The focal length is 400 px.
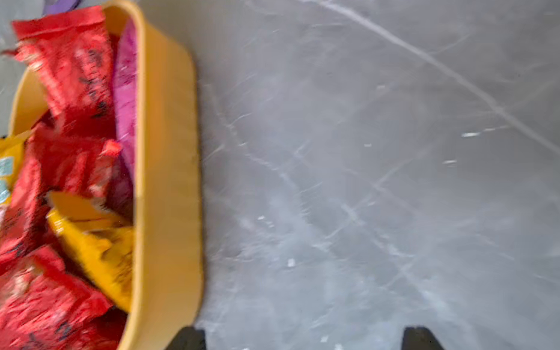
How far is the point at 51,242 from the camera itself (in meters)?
0.261

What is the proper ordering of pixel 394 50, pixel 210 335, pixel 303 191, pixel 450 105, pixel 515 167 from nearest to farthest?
pixel 515 167 → pixel 450 105 → pixel 394 50 → pixel 303 191 → pixel 210 335

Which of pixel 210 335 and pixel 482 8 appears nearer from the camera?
pixel 482 8

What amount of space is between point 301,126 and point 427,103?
82mm

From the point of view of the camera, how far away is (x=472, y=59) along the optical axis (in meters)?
0.216

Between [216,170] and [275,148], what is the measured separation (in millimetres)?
52

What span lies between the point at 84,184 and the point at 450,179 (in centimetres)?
22.7

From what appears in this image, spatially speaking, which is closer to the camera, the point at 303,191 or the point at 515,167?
the point at 515,167

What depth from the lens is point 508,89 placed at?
205mm

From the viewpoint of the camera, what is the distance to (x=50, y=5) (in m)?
0.483

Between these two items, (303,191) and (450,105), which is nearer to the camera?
(450,105)

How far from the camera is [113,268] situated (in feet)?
0.766

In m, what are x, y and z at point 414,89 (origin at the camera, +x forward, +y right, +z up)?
(0.232, 0.080, 0.048)

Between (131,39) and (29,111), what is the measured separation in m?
0.132

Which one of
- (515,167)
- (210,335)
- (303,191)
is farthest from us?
(210,335)

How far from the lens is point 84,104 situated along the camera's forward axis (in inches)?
11.18

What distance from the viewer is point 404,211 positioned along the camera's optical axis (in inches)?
8.90

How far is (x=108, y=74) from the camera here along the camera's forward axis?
283 mm

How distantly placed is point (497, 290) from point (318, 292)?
3.77 inches

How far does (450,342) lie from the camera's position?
207 mm

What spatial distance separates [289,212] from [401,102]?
3.72 inches

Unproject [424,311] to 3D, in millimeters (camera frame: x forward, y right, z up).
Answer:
(215, 74, -64)

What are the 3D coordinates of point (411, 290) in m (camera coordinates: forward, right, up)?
(0.220, 0.070, -0.055)
